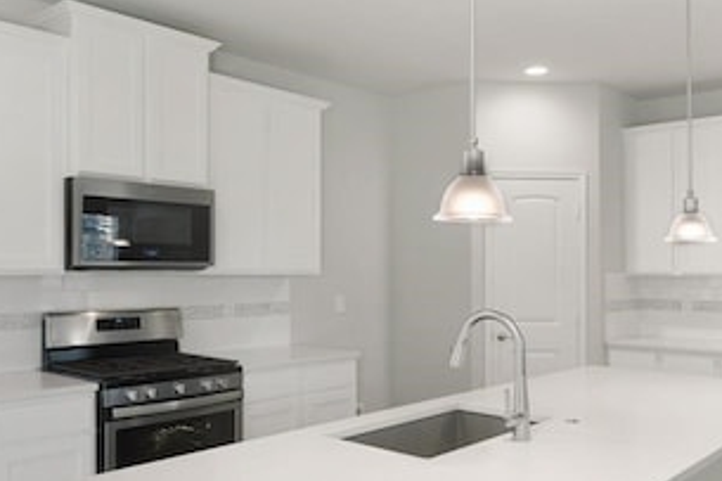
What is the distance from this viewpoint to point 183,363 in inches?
145

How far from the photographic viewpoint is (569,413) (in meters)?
2.61

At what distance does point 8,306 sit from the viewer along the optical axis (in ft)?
11.4

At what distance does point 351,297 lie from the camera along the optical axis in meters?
5.28

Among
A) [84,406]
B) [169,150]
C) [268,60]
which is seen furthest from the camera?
[268,60]

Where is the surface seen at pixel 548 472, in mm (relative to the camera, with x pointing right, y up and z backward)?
(465, -579, -1898)

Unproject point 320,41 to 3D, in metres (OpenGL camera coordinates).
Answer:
(-0.22, 1.10, -4.28)

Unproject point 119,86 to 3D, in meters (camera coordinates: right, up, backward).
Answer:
(-1.11, 0.70, -3.55)

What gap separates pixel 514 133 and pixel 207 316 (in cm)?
240

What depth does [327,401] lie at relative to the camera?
4249 mm

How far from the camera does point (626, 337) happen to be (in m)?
5.48

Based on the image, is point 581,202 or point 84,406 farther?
point 581,202

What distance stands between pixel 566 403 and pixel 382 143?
3.14m

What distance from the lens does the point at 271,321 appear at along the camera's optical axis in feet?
15.4

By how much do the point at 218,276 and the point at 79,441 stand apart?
1.36m

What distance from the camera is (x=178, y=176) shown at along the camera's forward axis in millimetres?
3791

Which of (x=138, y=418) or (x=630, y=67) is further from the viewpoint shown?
(x=630, y=67)

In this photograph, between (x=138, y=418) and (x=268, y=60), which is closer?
(x=138, y=418)

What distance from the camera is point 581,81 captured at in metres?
5.17

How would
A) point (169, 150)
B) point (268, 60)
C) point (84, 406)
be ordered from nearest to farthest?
point (84, 406), point (169, 150), point (268, 60)

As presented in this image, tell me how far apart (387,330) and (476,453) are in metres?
3.44

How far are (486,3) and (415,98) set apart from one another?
186 cm

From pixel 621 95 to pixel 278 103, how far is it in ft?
8.58
